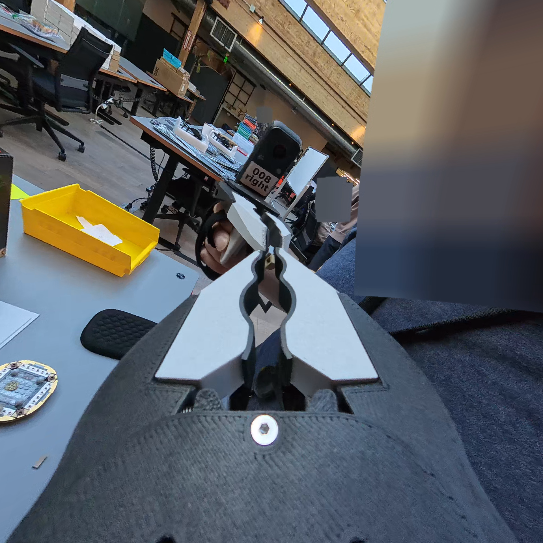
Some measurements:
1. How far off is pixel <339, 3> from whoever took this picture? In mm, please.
3102 millimetres
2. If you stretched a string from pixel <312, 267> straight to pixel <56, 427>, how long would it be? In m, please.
1.451 metres
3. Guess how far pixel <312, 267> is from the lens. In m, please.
1.651 metres
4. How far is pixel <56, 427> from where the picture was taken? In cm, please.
40.5 centimetres
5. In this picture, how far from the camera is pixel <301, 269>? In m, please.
0.112 metres
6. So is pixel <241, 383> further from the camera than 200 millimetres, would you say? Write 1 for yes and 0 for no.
0
